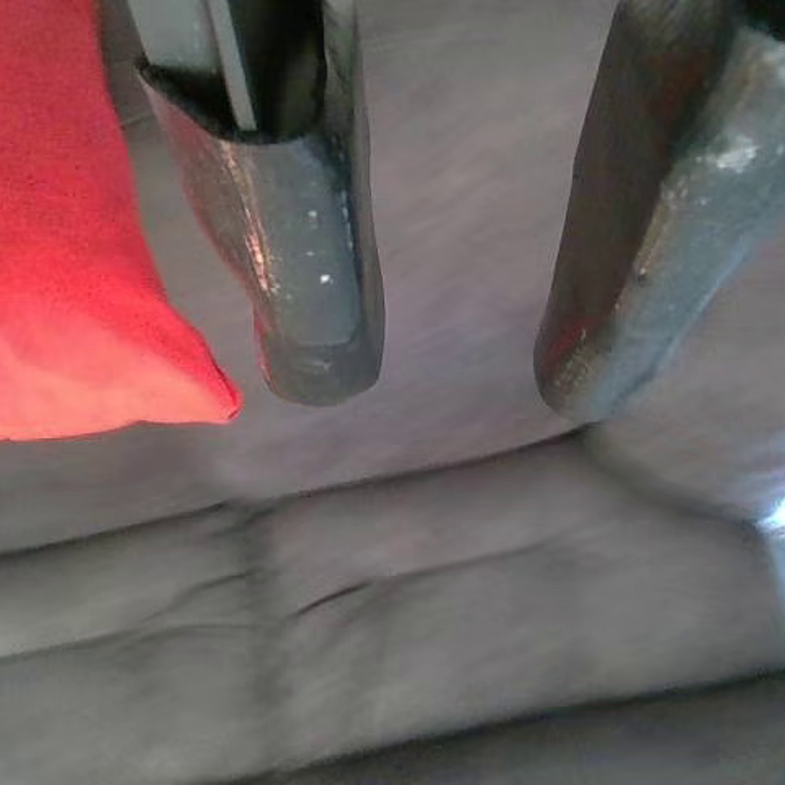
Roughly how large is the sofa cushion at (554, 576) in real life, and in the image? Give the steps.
Real span ~ 61.6 cm
Edge pixels: (279, 631), (758, 537)
Span in pixels = sqrt((758 - 279)**2 + (631 - 537)**2) = 488 px
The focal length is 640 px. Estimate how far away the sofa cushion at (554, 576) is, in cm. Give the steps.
Depth = focal length * real span / span in pixels = 640 * 61.6 / 488 = 80.8 cm
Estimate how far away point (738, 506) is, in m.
0.804
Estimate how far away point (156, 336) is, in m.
0.261
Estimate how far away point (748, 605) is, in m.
0.781
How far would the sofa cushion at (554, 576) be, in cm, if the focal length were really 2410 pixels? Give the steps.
Depth = focal length * real span / span in pixels = 2410 * 61.6 / 488 = 304.2 cm
